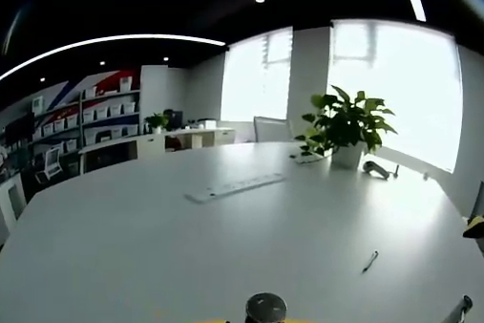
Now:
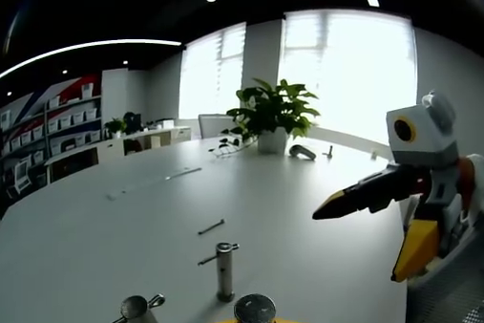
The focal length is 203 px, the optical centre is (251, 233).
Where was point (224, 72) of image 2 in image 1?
[270, 76]
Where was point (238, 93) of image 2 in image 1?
[313, 99]
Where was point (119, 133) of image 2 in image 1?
[160, 129]
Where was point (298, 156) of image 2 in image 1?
[371, 173]
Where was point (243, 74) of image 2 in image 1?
[291, 79]
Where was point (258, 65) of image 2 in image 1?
[306, 72]
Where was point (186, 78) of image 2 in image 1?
[230, 80]
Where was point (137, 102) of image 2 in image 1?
[177, 100]
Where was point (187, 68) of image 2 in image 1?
[230, 69]
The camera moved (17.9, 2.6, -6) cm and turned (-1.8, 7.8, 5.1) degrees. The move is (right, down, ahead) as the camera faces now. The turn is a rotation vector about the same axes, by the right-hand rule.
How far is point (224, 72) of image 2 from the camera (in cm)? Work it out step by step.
In image 1: (270, 76)
Lens distortion: too large to triangulate
Estimated depth ≈ 260.6 cm
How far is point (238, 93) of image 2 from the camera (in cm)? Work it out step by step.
In image 1: (313, 99)
Lens distortion: too large to triangulate
Estimated depth ≈ 77.2 cm
